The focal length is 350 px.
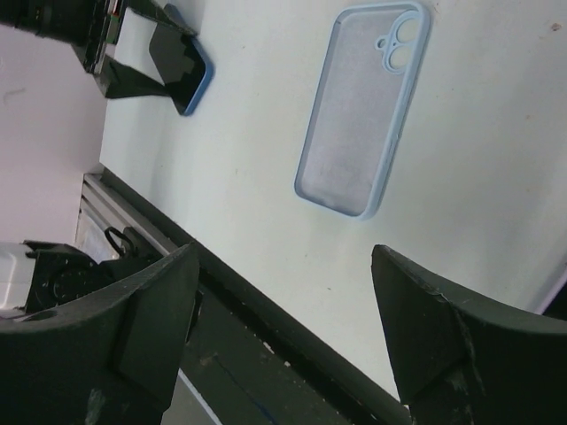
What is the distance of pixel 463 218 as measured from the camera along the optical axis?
0.212m

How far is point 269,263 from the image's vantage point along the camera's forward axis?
0.325 m

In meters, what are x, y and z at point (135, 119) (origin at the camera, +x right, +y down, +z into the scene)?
(-0.224, -0.141, 0.506)

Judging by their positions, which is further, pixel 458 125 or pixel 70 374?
pixel 458 125

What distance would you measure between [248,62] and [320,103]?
106mm

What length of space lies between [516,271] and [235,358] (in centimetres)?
27.0

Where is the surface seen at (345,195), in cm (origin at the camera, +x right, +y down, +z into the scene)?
(4.5, -1.5, 26.8)

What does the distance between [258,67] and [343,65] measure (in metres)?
0.100

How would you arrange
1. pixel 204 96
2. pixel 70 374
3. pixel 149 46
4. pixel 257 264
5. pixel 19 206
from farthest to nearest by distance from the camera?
pixel 19 206 → pixel 149 46 → pixel 204 96 → pixel 257 264 → pixel 70 374

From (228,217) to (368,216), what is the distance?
167 millimetres

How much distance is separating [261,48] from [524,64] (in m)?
0.222

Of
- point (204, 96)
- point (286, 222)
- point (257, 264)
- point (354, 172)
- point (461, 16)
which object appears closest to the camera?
point (461, 16)

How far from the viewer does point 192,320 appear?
15.61 inches

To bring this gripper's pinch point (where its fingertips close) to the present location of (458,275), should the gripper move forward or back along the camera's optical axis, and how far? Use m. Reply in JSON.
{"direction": "forward", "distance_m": 0.065}

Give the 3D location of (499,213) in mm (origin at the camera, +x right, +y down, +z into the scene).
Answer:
(123, 0, 199)

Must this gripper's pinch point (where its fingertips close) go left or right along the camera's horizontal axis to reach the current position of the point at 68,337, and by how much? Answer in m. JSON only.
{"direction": "left", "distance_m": 0.039}

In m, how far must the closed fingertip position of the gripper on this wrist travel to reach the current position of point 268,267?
0.180

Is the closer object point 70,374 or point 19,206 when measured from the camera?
point 70,374

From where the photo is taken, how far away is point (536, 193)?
18.7cm

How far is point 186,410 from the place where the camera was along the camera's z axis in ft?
1.375

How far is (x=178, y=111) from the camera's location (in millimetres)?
413

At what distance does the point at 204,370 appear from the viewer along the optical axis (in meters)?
0.390

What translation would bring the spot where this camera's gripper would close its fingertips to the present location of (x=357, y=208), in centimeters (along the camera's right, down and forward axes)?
(5.4, -2.1, 11.2)

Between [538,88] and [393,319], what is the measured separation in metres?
0.159

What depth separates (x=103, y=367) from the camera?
0.074 m

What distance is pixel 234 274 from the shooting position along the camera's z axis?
36.7cm

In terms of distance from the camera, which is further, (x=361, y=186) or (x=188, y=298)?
(x=361, y=186)
